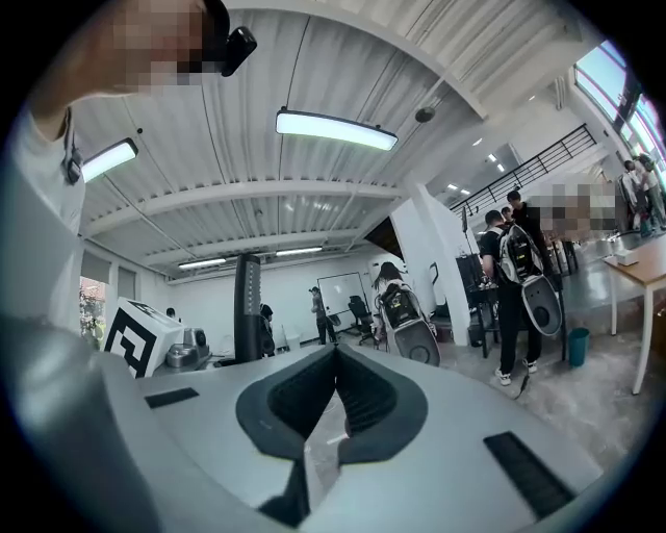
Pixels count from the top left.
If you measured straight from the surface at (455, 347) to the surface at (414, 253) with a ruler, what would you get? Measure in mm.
Approximately 1841 millimetres.
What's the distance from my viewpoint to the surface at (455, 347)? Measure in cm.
Approximately 185.1 centimetres.
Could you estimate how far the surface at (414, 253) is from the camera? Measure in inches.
Approximately 116.2 inches.
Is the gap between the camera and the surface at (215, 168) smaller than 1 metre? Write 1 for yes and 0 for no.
0
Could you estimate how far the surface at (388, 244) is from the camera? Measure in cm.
Approximately 435.2 centimetres.
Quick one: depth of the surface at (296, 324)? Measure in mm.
Approximately 4426 millimetres.
